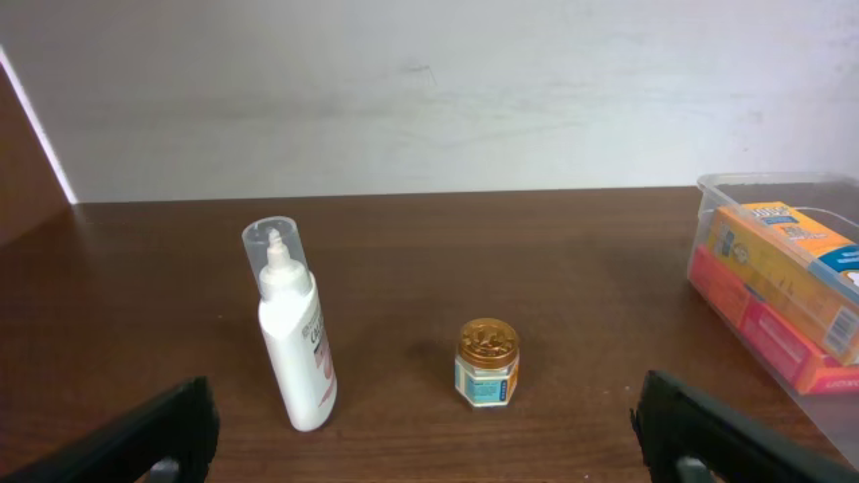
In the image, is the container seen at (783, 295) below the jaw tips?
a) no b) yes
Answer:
a)
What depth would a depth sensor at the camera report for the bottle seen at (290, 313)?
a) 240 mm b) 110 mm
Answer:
a)
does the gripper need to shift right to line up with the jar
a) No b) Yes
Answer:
b)
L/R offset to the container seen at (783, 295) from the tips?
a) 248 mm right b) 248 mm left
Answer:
a)
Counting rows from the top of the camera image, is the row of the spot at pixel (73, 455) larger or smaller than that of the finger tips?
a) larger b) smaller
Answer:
a)
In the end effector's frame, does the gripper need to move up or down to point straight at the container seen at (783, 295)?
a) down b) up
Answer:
a)
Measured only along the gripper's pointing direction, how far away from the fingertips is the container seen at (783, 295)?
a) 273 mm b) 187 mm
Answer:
b)
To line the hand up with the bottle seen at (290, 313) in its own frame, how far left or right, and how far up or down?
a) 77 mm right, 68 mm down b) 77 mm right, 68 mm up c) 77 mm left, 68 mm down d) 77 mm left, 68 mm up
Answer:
c)
